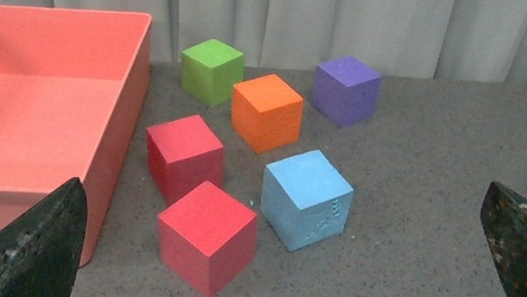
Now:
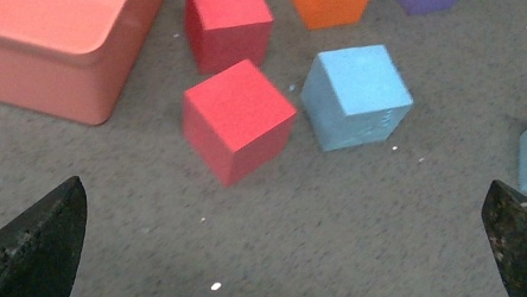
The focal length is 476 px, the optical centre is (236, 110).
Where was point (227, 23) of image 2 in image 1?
[185, 155]
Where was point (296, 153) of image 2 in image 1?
[266, 258]
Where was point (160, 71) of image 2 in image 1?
[133, 210]
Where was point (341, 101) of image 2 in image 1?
[293, 199]
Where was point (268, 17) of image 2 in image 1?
[220, 144]
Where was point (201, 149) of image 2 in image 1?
[180, 268]
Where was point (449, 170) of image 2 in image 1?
[404, 246]
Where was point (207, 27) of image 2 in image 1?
[169, 161]
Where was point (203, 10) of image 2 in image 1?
[163, 148]
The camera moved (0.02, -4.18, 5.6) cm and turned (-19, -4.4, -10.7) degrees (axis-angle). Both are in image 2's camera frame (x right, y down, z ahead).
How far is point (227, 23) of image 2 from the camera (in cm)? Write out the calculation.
Same point in image 1: (185, 155)
Lens distortion: small
With the camera's turn undone = (185, 155) rotated by (19, 4.4, 10.7) degrees = (228, -11)
Disparity in y = -11 - 23 = -34 px
Pixels from centre = -11 - 110 = -121 px
Depth = (focal length * move down - pixels from centre * move ahead) / disparity = (476 * (-4.18) - (-121) * 5.6) / (-34) = (-1989.68 - (-677.6)) / (-34) = -1312.08 / (-34) = 38.6 cm
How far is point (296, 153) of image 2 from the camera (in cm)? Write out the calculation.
Same point in image 1: (266, 258)
Lens distortion: small
With the camera's turn undone = (266, 258) rotated by (19, 4.4, 10.7) degrees = (288, 103)
Disparity in y = 103 - 153 = -50 px
Pixels from centre = 103 - 110 = -7 px
Depth = (focal length * move down - pixels from centre * move ahead) / disparity = (476 * (-4.18) - (-7) * 5.6) / (-50) = (-1989.68 - (-39.2)) / (-50) = -1950.48 / (-50) = 39.0 cm
